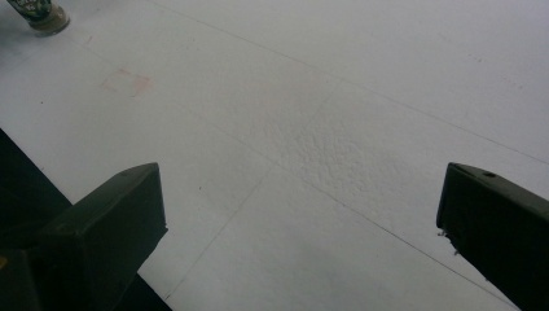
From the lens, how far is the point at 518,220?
64 mm

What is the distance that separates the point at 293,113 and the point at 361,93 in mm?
56

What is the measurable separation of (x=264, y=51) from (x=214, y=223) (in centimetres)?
16.2

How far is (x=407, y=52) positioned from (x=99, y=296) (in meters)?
0.259

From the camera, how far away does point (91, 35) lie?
307mm

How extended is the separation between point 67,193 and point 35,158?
5.4 cm

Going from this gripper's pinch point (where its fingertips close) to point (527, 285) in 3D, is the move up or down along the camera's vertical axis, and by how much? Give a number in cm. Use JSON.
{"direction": "down", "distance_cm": 2.3}

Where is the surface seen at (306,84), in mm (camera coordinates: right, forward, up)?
(27, 233, 58)

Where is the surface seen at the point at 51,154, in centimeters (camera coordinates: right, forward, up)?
(-18.5, 23.2, 0.0)

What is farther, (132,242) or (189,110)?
(189,110)

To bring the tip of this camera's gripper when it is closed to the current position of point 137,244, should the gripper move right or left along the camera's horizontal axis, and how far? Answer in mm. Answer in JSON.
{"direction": "left", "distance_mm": 47}

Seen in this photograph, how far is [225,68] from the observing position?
25.5 cm

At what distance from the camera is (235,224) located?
0.599 feet

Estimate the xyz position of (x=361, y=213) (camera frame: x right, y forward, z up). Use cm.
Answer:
(5.5, 17.6, -3.6)

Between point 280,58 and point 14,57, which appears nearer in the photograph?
point 280,58

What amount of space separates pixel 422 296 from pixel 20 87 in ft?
1.261

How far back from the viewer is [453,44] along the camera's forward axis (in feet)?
0.769

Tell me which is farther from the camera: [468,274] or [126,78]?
[126,78]

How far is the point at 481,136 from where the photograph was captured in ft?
0.625

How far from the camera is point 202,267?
0.172 m

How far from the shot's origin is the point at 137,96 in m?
0.252

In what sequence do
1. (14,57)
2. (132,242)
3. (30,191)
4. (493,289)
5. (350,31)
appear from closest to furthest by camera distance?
(132,242) < (493,289) < (30,191) < (350,31) < (14,57)

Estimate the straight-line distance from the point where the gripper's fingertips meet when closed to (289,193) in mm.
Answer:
78

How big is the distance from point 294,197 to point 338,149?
47 mm

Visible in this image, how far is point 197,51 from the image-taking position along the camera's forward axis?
272 millimetres

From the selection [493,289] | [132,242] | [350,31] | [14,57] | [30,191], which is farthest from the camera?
[14,57]

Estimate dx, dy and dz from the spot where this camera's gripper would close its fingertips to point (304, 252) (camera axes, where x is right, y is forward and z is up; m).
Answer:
(0.010, 0.056, -0.052)
